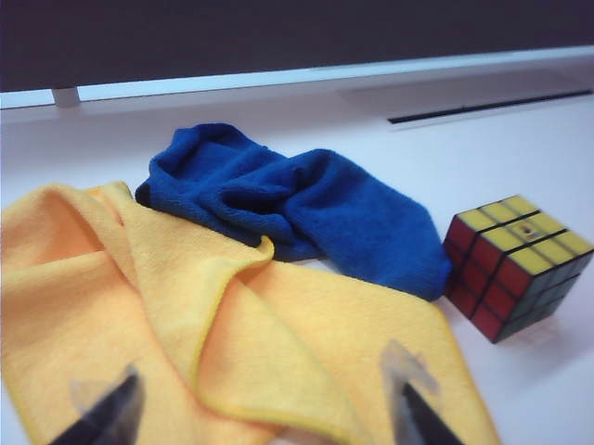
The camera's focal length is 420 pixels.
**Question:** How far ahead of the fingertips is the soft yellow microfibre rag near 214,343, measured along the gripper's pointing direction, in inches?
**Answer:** 3.7 inches

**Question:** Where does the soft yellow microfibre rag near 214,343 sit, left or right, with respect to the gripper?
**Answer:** left

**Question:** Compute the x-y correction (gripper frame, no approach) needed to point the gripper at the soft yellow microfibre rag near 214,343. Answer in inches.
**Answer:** left by 1.5 inches, then down by 3.1 inches

